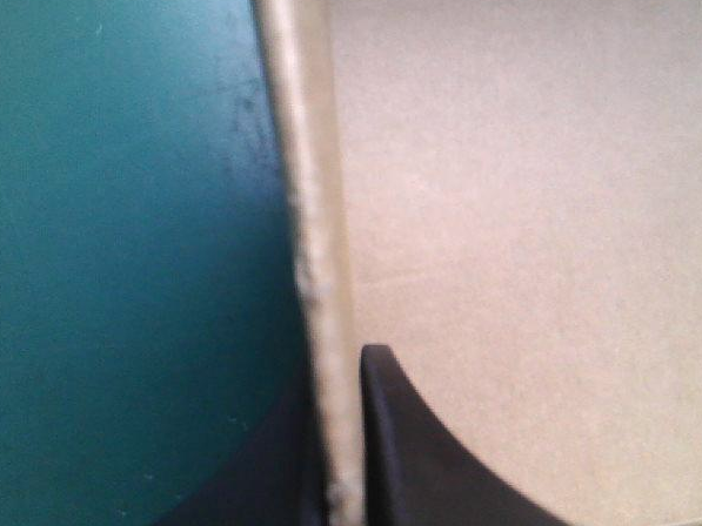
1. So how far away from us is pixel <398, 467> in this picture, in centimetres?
About 8 centimetres.
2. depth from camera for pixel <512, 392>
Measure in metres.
About 0.18 metres.
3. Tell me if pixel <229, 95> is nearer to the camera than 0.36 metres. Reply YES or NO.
YES.
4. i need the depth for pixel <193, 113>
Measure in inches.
About 7 inches.
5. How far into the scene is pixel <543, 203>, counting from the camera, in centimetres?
About 17 centimetres.
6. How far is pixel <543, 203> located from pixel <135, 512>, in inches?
About 6 inches.
